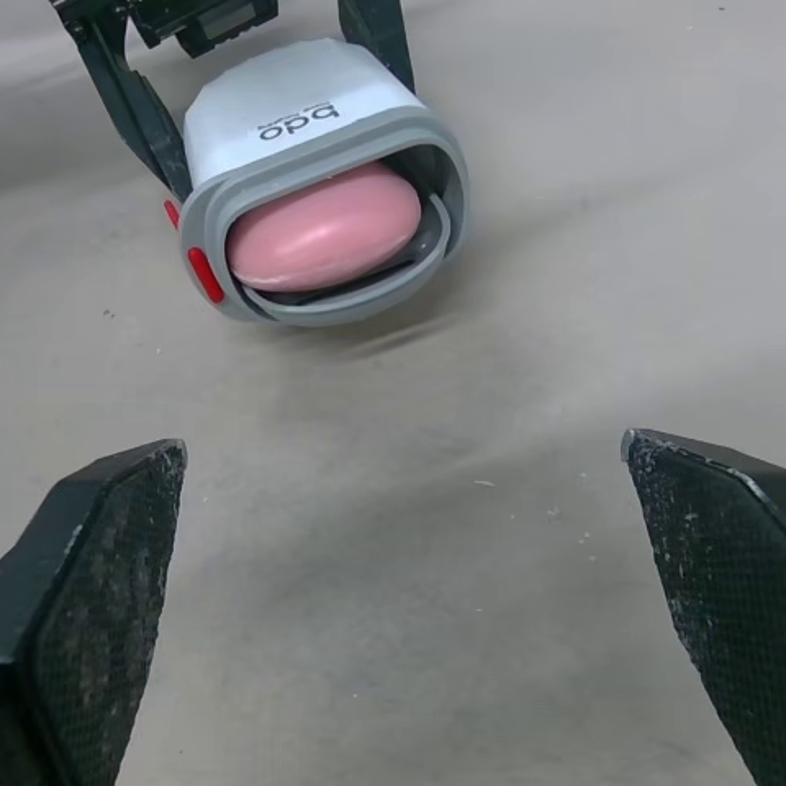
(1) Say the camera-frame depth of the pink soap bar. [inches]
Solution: 5.8 inches
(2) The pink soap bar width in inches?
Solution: 0.9 inches
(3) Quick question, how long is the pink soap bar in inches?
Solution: 1.9 inches
